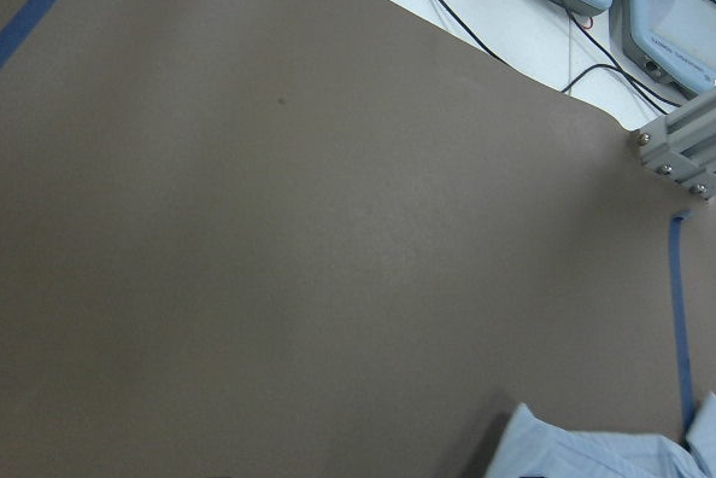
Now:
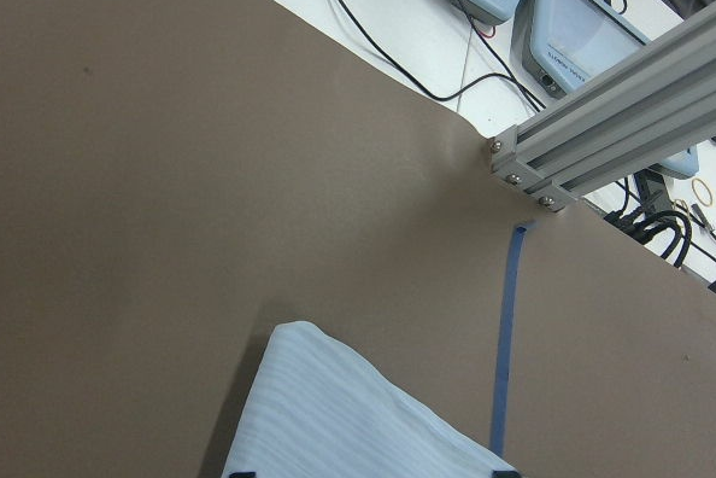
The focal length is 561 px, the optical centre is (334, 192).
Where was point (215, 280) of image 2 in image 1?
[422, 289]
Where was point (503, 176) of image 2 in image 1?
[654, 168]
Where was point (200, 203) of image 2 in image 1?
[396, 217]
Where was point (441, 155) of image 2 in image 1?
[592, 151]
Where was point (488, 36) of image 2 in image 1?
[587, 28]
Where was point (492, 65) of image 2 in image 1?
[595, 56]
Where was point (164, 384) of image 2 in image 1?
[399, 389]
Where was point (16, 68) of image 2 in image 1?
[227, 105]
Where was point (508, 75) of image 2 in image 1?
[612, 65]
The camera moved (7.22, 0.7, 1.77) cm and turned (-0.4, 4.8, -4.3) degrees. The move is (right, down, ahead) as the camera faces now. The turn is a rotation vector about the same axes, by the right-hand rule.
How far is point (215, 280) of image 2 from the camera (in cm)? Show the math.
In image 1: (422, 289)
Lens distortion: small
Without the rotation = (422, 289) rotated by (0.4, -4.8, 4.3) degrees = (367, 289)
Disparity in x = 367 − 215 = 152 px
Pixels from centre = 367 − 334 = 33 px
Depth = (focal length × move right − pixels from centre × move ahead) / disparity = (561 × 7.22 − 33 × 1.77) / 152 = (4050.42 − 58.41) / 152 = 3992.01 / 152 = 26.3 cm
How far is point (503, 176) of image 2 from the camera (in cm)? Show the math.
In image 1: (654, 168)
Lens distortion: small
Without the rotation = (654, 168) rotated by (0.4, -4.8, 4.3) degrees = (595, 187)
Disparity in x = 595 − 503 = 92 px
Pixels from centre = 595 − 334 = 261 px
Depth = (focal length × move right − pixels from centre × move ahead) / disparity = (561 × 7.22 − 261 × 1.77) / 92 = (4050.42 − 461.97) / 92 = 3588.45 / 92 = 39.0 cm
